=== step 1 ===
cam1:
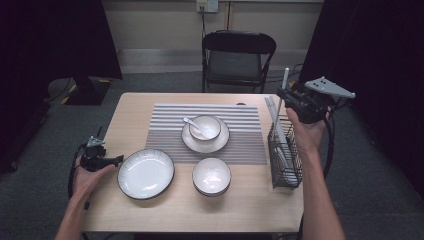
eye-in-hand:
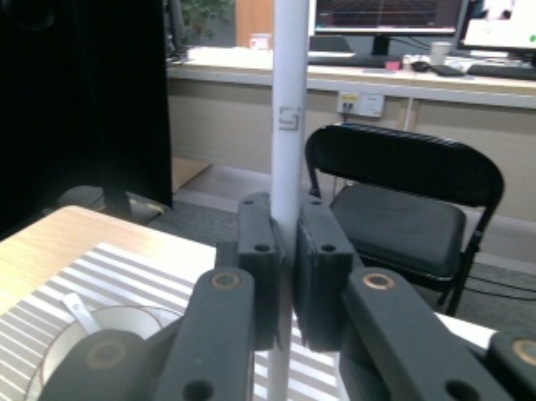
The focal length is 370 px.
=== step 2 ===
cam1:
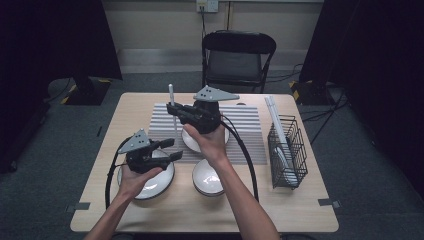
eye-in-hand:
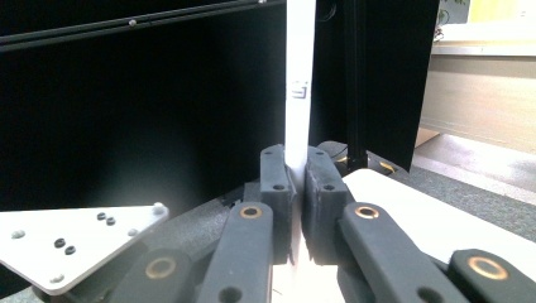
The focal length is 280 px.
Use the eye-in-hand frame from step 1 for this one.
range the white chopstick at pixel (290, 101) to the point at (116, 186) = 6.1 feet
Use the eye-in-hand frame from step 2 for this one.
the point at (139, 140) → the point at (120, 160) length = 0.4 feet
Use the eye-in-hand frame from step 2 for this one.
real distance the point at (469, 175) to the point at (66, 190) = 6.5 feet
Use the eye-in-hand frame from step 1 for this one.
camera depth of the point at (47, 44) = 4.8 feet
